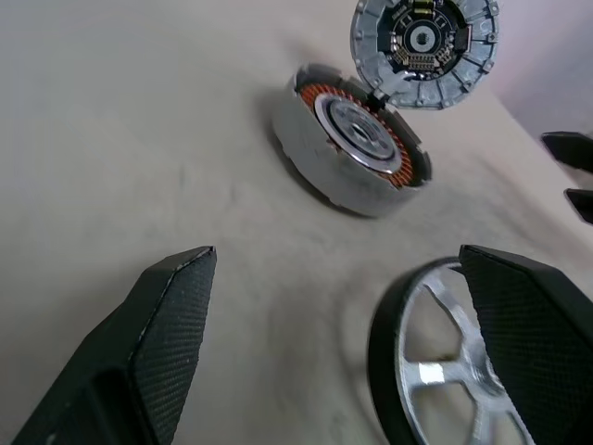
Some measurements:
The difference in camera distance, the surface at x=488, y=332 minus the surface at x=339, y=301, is -5.9 centimeters.
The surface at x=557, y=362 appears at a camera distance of 6.5 centimeters.
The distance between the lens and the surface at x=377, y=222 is 19.8 centimeters.
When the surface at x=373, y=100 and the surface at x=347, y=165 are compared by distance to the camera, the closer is the surface at x=347, y=165.
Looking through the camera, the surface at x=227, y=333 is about 11.4 centimeters away.
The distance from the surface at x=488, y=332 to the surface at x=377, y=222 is 11.4 centimeters.
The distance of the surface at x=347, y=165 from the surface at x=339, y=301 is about 6.2 centimeters.
